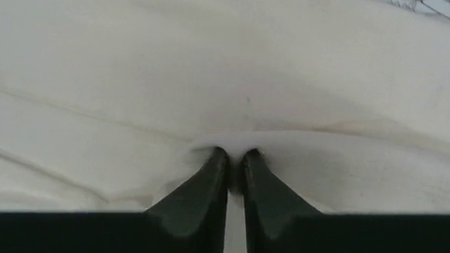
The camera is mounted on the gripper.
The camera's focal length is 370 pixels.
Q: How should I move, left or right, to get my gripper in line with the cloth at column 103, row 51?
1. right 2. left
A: 2
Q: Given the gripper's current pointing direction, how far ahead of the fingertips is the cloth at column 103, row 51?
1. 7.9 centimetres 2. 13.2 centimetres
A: 1
